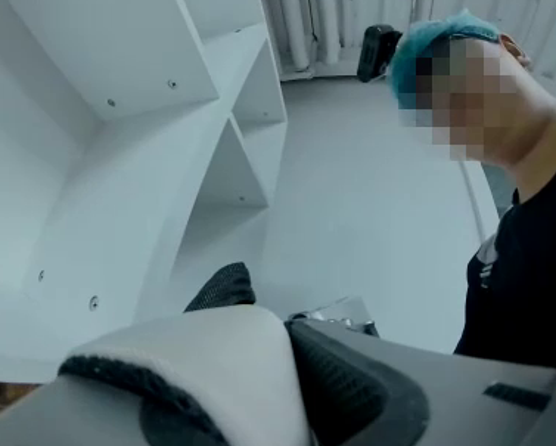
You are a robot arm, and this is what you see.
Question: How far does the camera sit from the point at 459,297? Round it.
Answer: about 62 cm

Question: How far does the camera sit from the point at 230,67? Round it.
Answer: about 31 cm

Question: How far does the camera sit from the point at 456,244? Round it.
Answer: about 70 cm

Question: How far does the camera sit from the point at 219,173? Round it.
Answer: about 43 cm

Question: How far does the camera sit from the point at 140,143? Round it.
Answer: about 26 cm

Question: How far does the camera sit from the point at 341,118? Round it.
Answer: about 108 cm

